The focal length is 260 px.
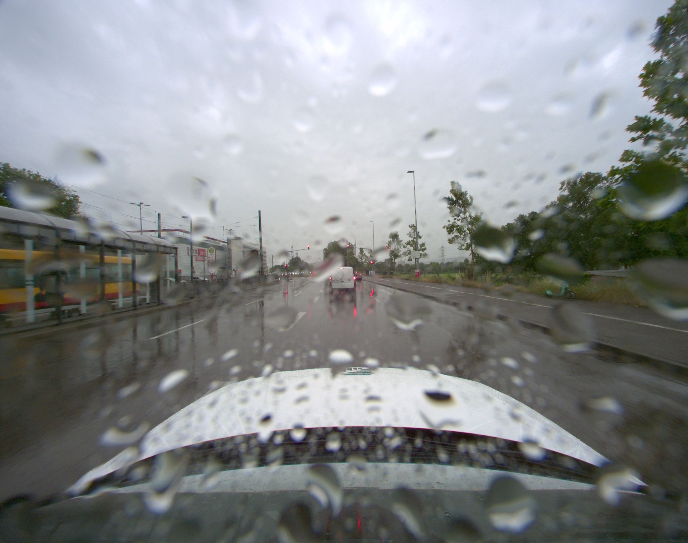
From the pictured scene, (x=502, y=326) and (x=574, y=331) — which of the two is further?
(x=502, y=326)

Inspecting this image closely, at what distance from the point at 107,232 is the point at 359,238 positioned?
43128mm

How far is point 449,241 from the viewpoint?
19688 millimetres

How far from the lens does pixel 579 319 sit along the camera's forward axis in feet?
21.3

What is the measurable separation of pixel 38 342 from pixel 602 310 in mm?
14589

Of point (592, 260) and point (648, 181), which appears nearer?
point (648, 181)

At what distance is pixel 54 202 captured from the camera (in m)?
34.9

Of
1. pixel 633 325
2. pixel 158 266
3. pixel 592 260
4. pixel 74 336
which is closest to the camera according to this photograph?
pixel 633 325

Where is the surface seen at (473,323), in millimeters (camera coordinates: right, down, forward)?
(3427, 1434, 7045)

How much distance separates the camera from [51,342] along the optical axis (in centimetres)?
592

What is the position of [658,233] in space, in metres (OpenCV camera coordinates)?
(44.59, -5.14, 37.10)

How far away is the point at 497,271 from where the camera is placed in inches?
2107

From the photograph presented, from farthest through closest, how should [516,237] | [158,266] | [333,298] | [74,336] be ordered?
1. [516,237]
2. [333,298]
3. [158,266]
4. [74,336]

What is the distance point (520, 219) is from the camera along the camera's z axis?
4907 cm

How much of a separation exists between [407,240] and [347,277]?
2022 centimetres

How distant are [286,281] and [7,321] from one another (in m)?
35.2

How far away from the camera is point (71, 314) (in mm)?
8259

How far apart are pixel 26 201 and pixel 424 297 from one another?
4708 centimetres

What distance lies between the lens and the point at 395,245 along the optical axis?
44.6 meters

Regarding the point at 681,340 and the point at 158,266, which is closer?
the point at 681,340

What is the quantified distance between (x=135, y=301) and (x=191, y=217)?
6.11 metres

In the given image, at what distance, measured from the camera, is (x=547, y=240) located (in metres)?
38.4

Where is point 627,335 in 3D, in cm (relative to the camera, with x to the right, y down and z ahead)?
(552, 127, 510)
